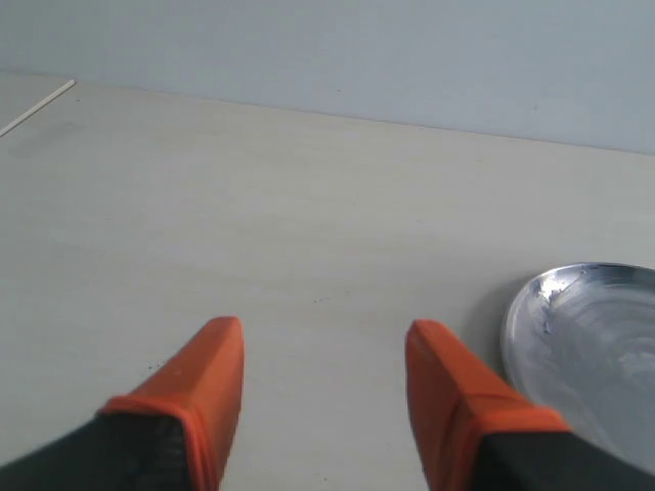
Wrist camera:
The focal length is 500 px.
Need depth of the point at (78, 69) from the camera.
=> It's 67 centimetres away.
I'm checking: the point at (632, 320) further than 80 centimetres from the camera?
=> No
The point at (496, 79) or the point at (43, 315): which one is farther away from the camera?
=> The point at (496, 79) is deeper.
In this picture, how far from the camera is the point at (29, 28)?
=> Maybe 64 centimetres.
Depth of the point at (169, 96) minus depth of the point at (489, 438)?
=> The gap is 60 centimetres.
